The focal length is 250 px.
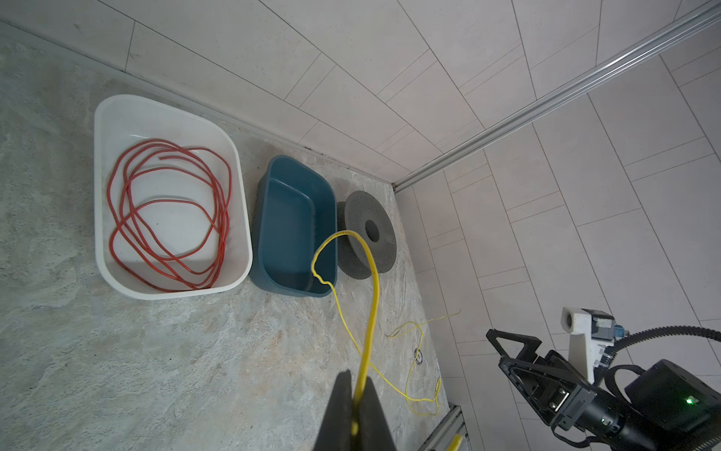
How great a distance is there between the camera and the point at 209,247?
0.387 m

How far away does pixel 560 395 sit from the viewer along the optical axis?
30.7cm

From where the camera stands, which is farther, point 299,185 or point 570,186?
point 570,186

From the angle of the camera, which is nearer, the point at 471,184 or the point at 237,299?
the point at 237,299

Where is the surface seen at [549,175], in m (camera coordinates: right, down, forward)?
(0.551, -0.164, 0.684)

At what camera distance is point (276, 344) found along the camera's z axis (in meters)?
0.424

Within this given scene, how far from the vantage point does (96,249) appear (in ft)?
0.810

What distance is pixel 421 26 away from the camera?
0.434m

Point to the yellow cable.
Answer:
[374,305]

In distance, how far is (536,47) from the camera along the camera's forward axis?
0.524 m

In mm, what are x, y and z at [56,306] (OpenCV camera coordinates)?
(-304, 64, 261)

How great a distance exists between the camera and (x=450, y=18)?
17.04 inches

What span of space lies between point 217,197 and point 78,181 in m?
0.156

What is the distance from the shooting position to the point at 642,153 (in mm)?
577

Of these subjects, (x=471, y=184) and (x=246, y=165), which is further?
(x=471, y=184)

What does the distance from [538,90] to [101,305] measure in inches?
37.71

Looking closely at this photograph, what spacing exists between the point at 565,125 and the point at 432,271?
528 mm

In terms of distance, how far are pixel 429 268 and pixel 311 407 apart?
1.983 feet
